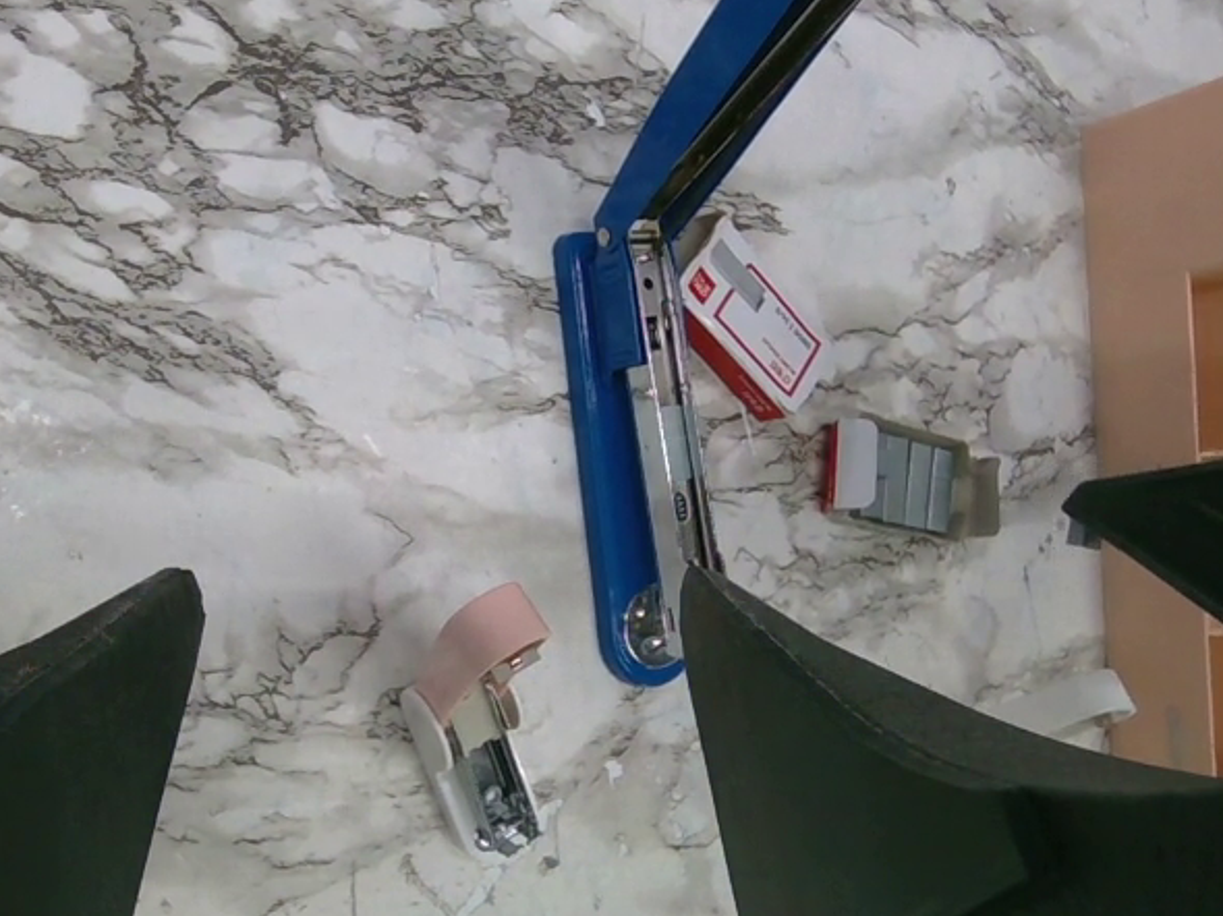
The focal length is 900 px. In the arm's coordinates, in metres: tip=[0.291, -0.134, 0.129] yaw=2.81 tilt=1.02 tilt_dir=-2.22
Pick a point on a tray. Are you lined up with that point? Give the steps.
Tray: at (1149, 320)
Where the gripper would land if it went straight down: (267, 569)
Offset right in the image ≈ 0.396 m
Offset up in the image ≈ 0.107 m
Image right, in the arm's axes = (cos(yaw), sin(yaw)) = (cos(2.81), sin(2.81)) = (-0.946, 0.326)
Image up, in the arm's axes = (-sin(yaw), cos(yaw)) = (-0.326, -0.946)
Move = offset right · image right + offset up · image up = 0.396 · (-0.946, 0.326) + 0.107 · (-0.326, -0.946) = (-0.409, 0.028) m
Target = tip + move = (0.291, -0.134) + (-0.409, 0.028) = (-0.118, -0.106) m
Distance to move = √((-0.409)² + 0.028²) = 0.410 m
Lined up (within 0.02 m)? 0.410 ≥ 0.02, so no
